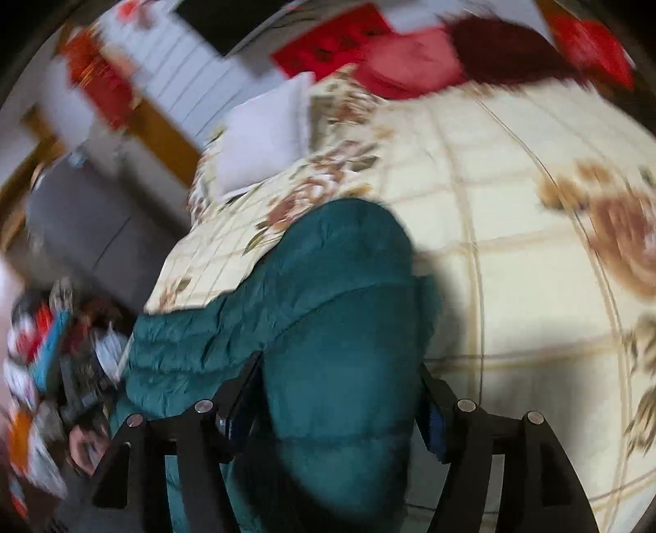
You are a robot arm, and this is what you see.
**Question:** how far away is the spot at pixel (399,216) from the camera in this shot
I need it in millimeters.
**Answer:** 253

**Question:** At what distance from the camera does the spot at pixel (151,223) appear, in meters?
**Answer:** 1.274

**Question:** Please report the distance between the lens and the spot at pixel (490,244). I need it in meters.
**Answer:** 0.169

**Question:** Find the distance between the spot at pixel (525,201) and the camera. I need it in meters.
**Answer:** 0.166

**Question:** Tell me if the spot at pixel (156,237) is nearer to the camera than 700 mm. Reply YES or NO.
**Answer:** NO

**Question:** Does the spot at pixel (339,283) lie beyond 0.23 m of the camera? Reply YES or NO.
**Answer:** NO

